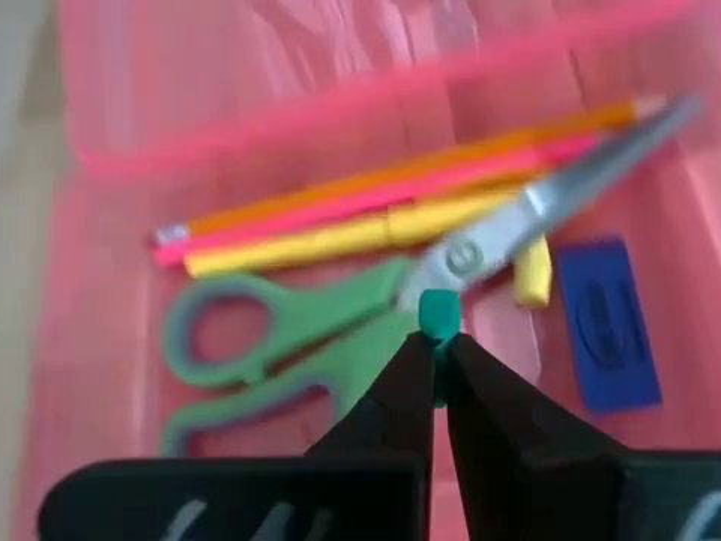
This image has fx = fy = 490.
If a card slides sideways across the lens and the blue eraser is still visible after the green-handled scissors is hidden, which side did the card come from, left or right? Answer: left
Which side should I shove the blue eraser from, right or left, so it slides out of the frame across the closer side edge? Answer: left
